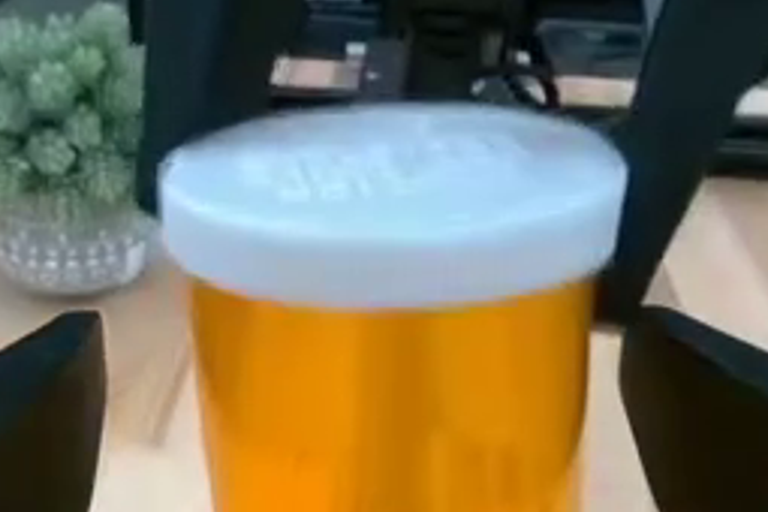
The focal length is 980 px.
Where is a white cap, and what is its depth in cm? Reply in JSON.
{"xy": [380, 206], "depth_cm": 8.3}
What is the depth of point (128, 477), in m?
0.40
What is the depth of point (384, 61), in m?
0.78
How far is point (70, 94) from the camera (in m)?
0.46
